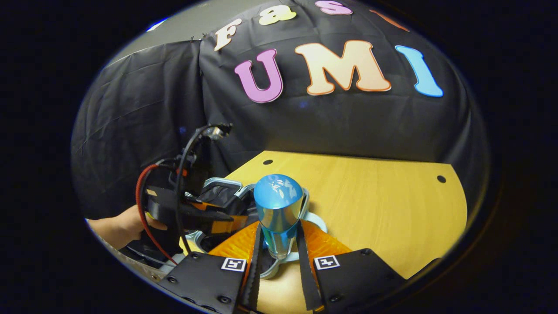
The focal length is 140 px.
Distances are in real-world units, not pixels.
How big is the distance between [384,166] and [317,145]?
1.131ft

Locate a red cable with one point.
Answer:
(138,196)

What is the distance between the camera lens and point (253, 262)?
0.069m

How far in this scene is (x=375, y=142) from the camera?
0.509 m

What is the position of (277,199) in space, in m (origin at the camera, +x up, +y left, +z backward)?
(-0.029, 0.001, -0.087)

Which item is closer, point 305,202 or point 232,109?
point 305,202

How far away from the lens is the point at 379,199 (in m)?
0.347

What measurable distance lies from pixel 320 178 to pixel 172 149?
882 mm

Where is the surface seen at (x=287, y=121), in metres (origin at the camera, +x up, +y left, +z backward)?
(0.215, -0.038, -0.661)

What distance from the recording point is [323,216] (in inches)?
14.32

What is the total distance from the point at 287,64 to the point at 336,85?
247 mm

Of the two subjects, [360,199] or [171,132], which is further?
[171,132]

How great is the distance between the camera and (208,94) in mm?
769

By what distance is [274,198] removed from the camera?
0.290 feet

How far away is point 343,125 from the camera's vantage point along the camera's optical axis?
54.4cm

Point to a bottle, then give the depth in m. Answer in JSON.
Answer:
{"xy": [277, 209], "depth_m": 0.084}

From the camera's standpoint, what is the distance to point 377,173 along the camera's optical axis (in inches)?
18.13

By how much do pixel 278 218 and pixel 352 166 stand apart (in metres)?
0.561
